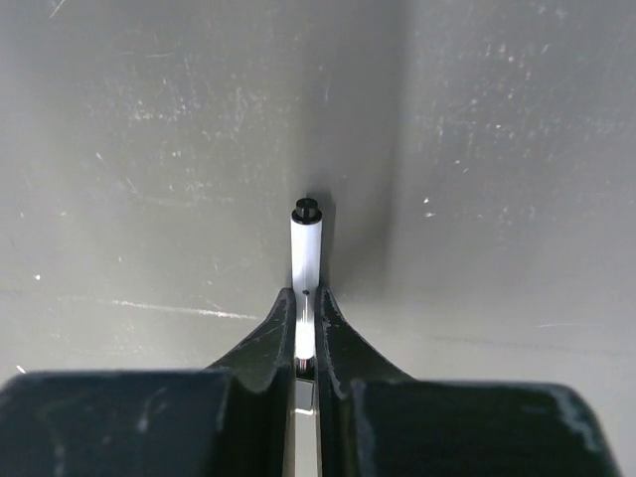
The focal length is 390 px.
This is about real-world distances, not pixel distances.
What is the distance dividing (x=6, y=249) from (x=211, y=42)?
135 millimetres

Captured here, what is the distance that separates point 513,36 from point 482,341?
0.108 metres

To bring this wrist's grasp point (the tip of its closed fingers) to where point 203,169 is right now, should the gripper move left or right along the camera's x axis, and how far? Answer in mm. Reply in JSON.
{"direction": "left", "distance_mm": 34}

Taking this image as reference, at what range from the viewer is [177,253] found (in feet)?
0.494

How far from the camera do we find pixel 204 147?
12.2cm

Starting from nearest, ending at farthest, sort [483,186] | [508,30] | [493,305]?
[508,30]
[483,186]
[493,305]

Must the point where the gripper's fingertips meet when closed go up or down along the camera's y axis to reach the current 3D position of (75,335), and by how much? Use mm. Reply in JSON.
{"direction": "down", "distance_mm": 27}

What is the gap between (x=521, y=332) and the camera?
0.479 ft

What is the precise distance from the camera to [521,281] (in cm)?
13.2

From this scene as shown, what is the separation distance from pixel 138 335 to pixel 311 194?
11.9 centimetres

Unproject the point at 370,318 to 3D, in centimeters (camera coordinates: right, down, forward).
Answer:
(2.1, 3.0, 15.4)

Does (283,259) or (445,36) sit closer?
(445,36)

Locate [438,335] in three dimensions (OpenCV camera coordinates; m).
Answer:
(0.048, 0.037, 0.154)

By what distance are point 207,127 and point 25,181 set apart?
0.079 m

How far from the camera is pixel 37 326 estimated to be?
19.5cm

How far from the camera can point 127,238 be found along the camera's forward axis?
0.150 m

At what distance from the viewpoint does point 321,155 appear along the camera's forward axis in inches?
4.63

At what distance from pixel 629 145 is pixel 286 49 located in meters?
0.094

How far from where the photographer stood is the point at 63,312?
18.5 cm

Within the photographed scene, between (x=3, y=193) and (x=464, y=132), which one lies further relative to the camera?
(x=3, y=193)

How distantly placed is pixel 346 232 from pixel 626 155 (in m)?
0.081

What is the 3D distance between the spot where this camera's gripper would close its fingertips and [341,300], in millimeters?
13

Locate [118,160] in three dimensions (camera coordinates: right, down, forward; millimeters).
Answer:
(-67, -27, 130)

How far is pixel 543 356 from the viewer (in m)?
0.151

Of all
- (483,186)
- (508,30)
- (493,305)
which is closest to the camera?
(508,30)

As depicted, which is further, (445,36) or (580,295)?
(580,295)

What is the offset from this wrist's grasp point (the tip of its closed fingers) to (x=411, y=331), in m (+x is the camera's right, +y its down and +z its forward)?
(0.041, 0.015, 0.006)
